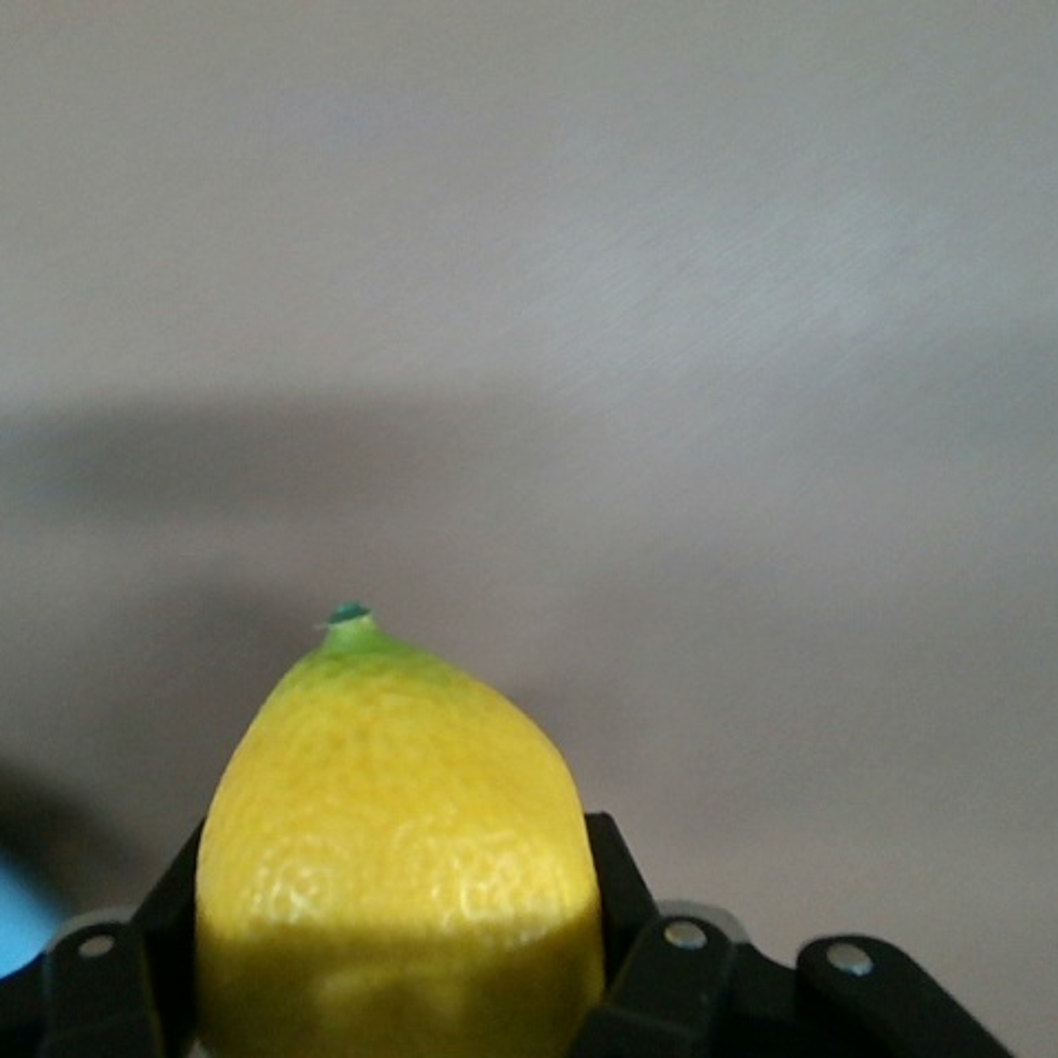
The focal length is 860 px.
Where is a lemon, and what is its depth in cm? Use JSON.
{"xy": [400, 882], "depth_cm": 10.9}
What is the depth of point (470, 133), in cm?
21.4
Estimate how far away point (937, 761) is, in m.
0.25
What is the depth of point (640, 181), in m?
0.22
